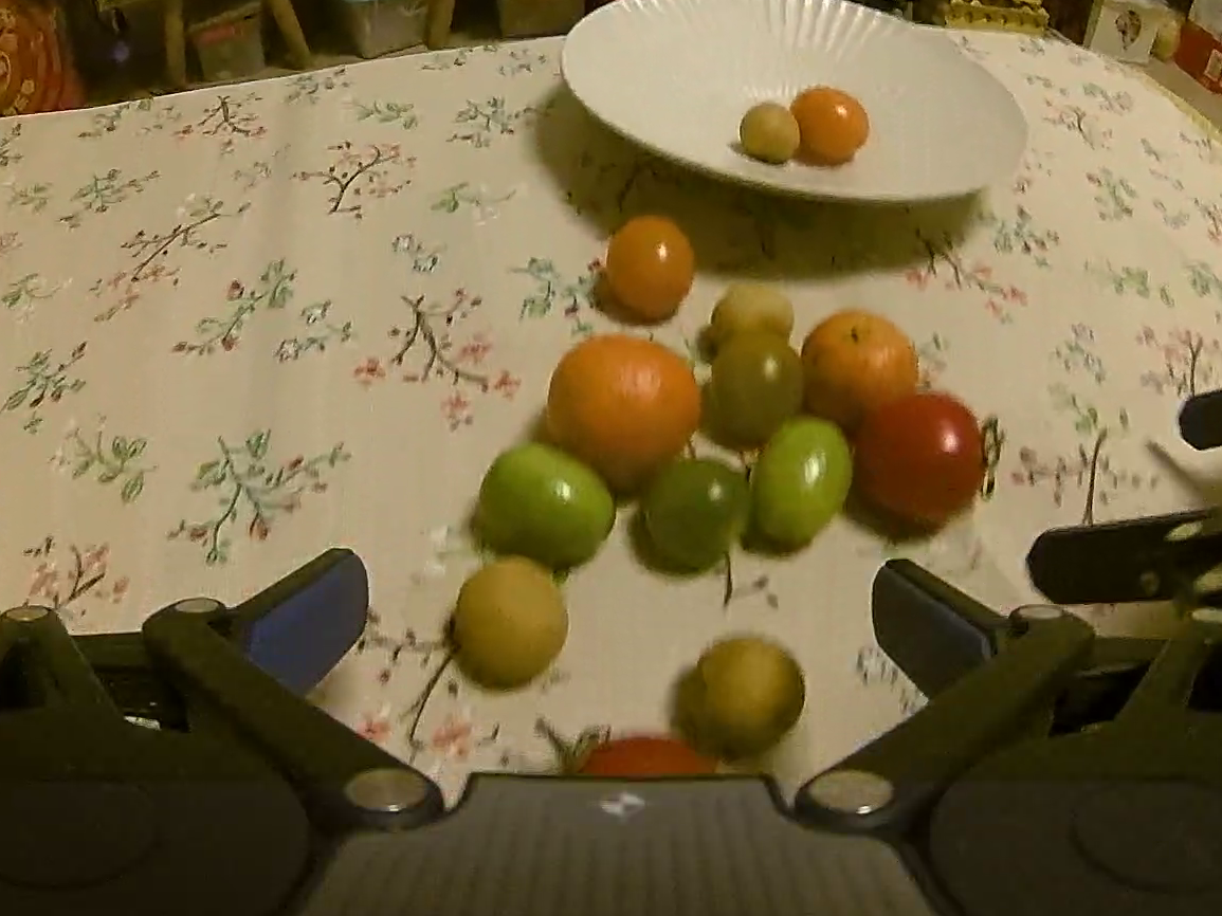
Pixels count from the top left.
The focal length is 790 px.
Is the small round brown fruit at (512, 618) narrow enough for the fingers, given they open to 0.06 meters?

Yes

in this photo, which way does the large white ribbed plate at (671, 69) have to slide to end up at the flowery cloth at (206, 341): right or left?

left

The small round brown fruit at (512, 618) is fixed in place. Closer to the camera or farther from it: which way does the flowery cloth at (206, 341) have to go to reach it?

closer

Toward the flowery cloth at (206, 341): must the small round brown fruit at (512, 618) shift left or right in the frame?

left

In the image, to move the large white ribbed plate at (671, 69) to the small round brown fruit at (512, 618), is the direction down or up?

down

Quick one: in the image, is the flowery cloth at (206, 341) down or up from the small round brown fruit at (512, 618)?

up

